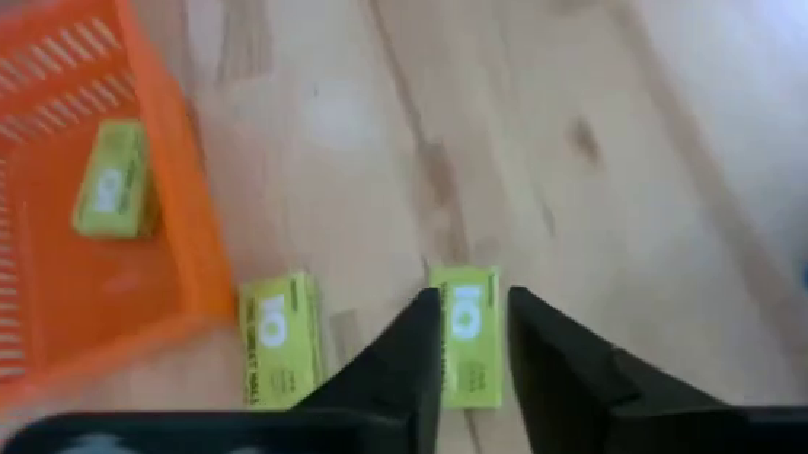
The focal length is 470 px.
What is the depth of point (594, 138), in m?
0.210
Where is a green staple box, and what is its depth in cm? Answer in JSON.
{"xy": [468, 285], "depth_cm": 18.6}
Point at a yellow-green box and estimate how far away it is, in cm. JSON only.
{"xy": [115, 208], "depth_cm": 20.4}
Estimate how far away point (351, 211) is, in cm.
21.1
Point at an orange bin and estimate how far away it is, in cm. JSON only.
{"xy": [86, 301], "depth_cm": 20.8}
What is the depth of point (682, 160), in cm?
20.3
